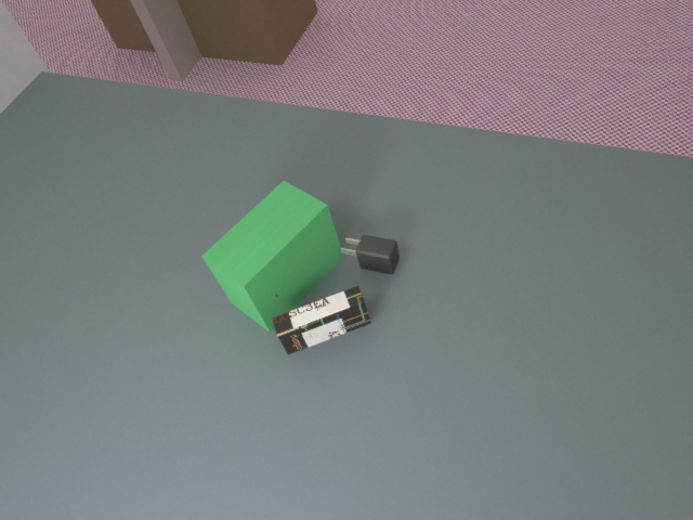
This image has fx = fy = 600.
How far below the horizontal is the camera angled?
53 deg
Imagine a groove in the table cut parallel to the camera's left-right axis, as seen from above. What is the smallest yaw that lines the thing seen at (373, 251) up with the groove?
20 deg
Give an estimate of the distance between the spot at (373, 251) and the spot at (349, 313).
0.069 m
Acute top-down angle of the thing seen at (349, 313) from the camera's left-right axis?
18 deg
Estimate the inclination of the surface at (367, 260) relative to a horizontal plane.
89 deg
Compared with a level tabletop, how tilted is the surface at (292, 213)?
0 deg
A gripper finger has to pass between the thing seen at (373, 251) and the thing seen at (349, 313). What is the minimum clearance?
0.041 m
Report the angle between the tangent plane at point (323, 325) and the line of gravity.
0 deg
